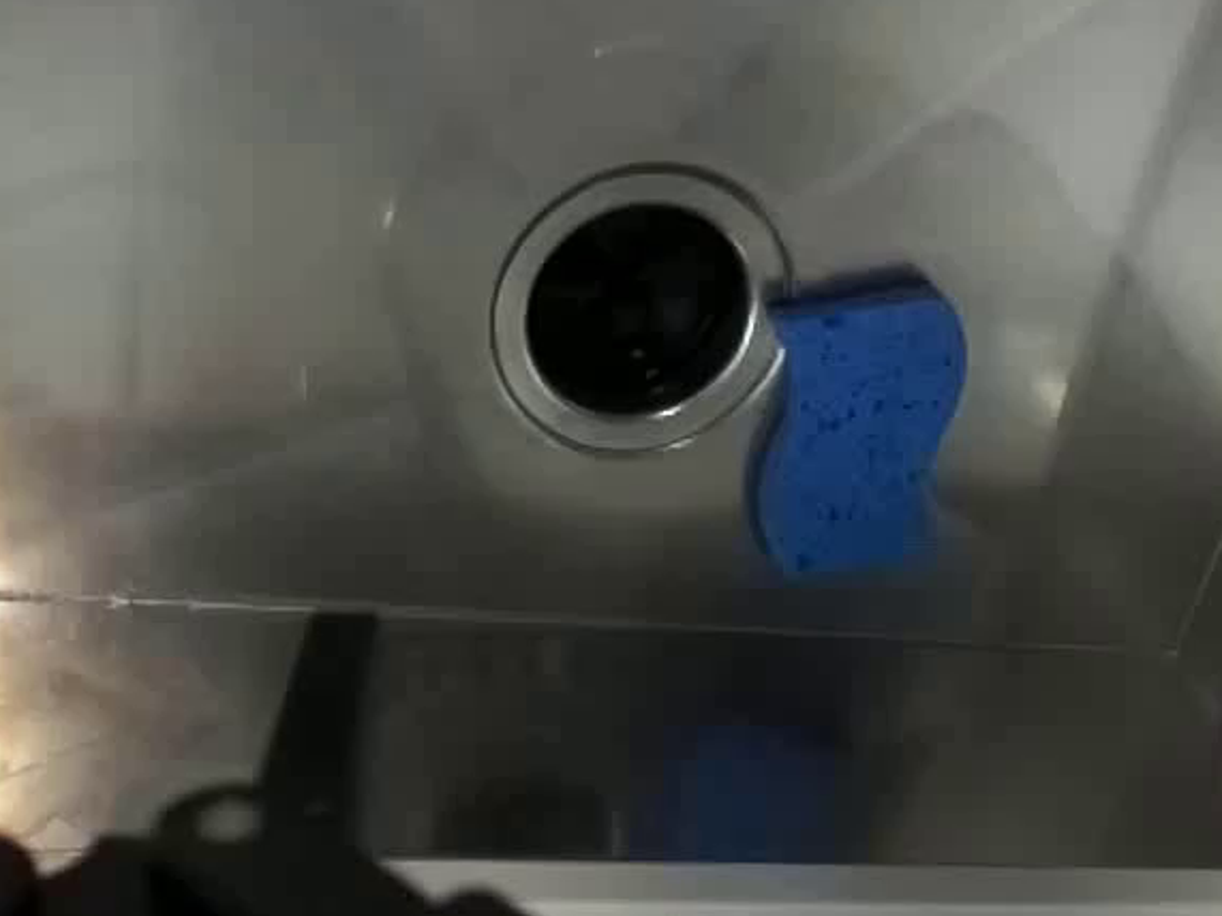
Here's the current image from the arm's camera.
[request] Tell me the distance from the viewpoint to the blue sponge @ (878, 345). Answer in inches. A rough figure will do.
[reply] 22 inches
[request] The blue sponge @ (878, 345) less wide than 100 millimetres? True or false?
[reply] true
